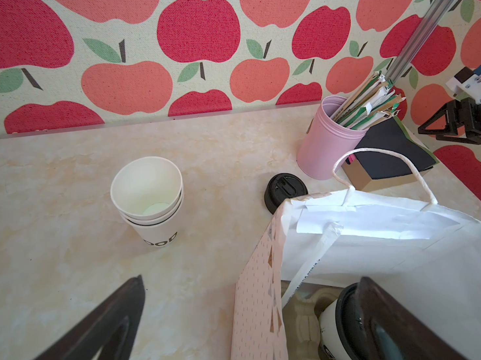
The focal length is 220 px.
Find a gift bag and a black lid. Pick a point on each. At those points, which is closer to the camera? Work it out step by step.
Gift bag: at (449, 263), depth ≈ 23.6 cm
Black lid: at (285, 187), depth ≈ 45.7 cm
Depths: 23.6 < 45.7
Closer: gift bag
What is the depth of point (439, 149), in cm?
72.7
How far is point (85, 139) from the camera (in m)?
0.49
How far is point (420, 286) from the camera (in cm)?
26.9
